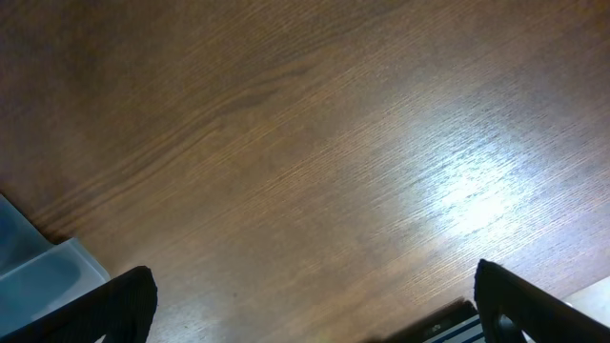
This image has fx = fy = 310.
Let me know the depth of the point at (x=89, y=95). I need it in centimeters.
I'd say 28.4 centimeters.
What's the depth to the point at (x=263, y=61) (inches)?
Looks like 11.1 inches.
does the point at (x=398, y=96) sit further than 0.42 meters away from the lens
No.
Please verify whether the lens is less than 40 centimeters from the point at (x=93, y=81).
Yes.
